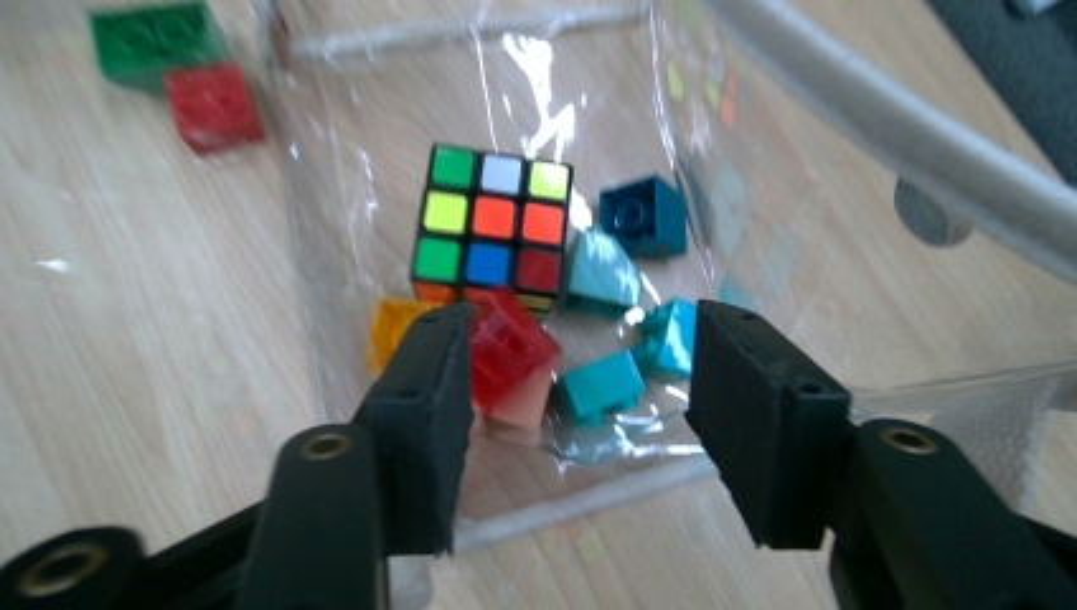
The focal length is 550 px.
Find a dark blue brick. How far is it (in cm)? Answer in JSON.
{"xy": [643, 217], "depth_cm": 25.9}
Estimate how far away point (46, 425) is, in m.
0.22
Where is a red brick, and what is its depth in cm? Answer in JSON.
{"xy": [511, 362], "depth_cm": 20.7}
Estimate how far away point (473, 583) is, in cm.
23.3
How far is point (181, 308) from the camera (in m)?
0.24
